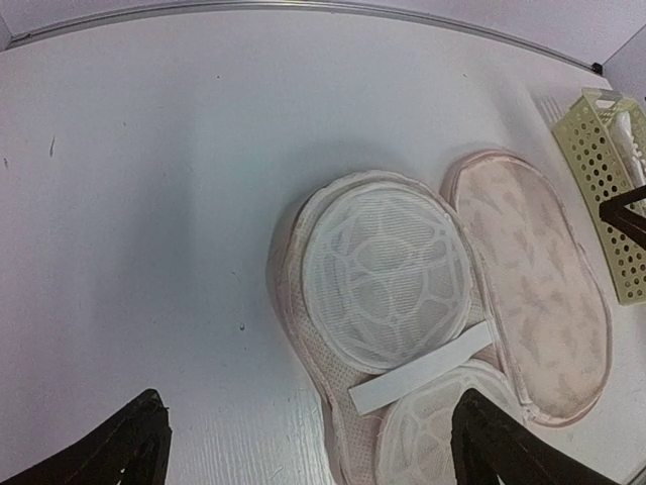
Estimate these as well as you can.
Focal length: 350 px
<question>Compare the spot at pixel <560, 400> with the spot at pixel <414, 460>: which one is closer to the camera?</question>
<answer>spot at pixel <414, 460></answer>
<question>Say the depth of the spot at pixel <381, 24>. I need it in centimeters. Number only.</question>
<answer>39.0</answer>
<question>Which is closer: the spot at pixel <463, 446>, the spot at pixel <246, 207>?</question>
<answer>spot at pixel <463, 446></answer>
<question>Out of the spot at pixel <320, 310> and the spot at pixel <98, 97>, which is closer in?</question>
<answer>spot at pixel <320, 310></answer>
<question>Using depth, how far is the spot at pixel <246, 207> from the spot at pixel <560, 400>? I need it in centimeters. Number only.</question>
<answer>37.0</answer>
